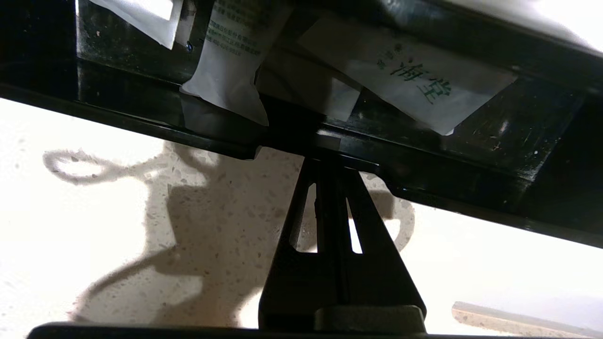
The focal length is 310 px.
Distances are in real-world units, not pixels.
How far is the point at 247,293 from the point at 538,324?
0.649ft

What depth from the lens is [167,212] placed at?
6.34 inches

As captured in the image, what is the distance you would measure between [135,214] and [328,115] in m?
0.114

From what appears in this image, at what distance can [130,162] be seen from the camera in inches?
5.90

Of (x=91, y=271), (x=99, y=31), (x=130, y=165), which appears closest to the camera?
(x=99, y=31)

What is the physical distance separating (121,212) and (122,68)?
0.075 m

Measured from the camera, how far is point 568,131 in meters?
0.126

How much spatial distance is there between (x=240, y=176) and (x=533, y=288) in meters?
0.194

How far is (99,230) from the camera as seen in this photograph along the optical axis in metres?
0.165

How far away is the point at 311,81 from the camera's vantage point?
0.124 m

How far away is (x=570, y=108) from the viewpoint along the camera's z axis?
0.403ft

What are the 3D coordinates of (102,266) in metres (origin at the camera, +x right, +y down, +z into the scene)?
(-0.116, 0.055, 0.174)

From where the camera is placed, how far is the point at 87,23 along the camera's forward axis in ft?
0.391

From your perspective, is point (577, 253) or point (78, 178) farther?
point (577, 253)

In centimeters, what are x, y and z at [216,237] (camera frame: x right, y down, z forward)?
(-4.7, 3.6, 16.7)

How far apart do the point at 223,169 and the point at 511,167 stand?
13.5 cm

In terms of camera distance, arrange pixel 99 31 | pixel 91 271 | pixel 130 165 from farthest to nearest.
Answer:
pixel 91 271, pixel 130 165, pixel 99 31

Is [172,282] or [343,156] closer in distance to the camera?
[343,156]

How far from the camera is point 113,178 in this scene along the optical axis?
15.3 centimetres

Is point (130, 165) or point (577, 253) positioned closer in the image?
point (130, 165)

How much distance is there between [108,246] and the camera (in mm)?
169

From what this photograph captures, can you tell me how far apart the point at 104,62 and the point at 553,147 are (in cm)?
19.4

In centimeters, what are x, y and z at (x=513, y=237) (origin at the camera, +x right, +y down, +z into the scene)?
(12.0, 3.7, 17.4)
